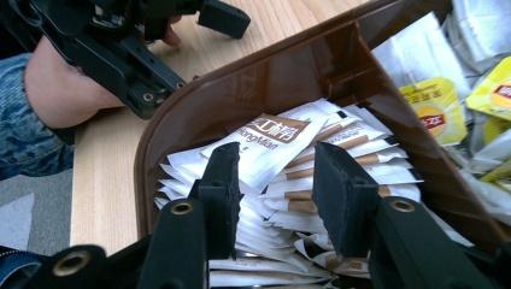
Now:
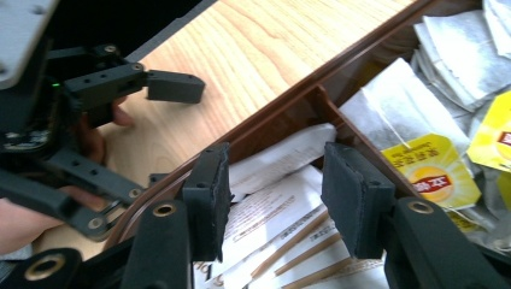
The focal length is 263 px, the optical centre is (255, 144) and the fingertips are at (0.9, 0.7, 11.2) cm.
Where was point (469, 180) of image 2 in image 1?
[460, 121]
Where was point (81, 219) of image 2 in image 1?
[138, 90]
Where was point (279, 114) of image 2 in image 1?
[312, 42]
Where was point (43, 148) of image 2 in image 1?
[118, 31]
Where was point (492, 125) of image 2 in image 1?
[493, 80]
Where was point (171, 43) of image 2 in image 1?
out of view
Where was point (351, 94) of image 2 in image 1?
[380, 42]
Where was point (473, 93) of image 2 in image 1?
[484, 50]
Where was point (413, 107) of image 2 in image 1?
[431, 55]
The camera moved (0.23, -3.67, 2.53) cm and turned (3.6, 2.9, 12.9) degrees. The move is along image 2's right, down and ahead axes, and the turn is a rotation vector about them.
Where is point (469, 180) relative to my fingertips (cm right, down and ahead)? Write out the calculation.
Same point in image 1: (460, 121)
Lens distortion: small
With the camera's turn undone = (460, 121) rotated by (-3.6, -2.9, -12.9) degrees = (430, 96)
Shift in y = 96 - 180 = -84 px
Pixels from centre = 96 - 144 = -48 px
Depth = (focal length * move down - pixels from centre * move ahead) / shift = (263 * (-3.67) - (-48) * 2.53) / (-84) = (-965.21 - (-121.44)) / (-84) = -843.77 / (-84) = 10.0 cm
Right of the camera = (x - centre x) * depth / focal length = (469 - 255) * 10.0 / 263 = 8.1 cm
Down from the camera = (y - centre y) * depth / focal length = (180 - 144) * 10.0 / 263 = 1.4 cm
Offset = (right, down, depth) - fingertips = (8.1, 1.4, 10.0) - (0.9, 0.7, 11.2) = (7.2, 0.7, -1.2) cm
If I closed now, would that point be between the fingertips? no
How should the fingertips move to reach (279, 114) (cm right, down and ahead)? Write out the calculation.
Same point in image 1: (312, 42)
Lens distortion: small
With the camera's turn undone = (312, 42) rotated by (-3.6, -2.9, -12.9) degrees = (276, 53)
Shift in y = 53 - 114 = -61 px
Pixels from centre = 53 - 144 = -91 px
Depth = (focal length * move down - pixels from centre * move ahead) / shift = (263 * (-3.67) - (-91) * 2.53) / (-61) = (-965.21 - (-230.23)) / (-61) = -734.98 / (-61) = 12.0 cm
Right of the camera = (x - centre x) * depth / focal length = (279 - 255) * 12.0 / 263 = 1.1 cm
Down from the camera = (y - centre y) * depth / focal length = (114 - 144) * 12.0 / 263 = -1.4 cm
Offset = (right, down, depth) - fingertips = (1.1, -1.4, 12.0) - (0.9, 0.7, 11.2) = (0.2, -2.1, 0.8) cm
If I closed now, would that point be between the fingertips? maybe
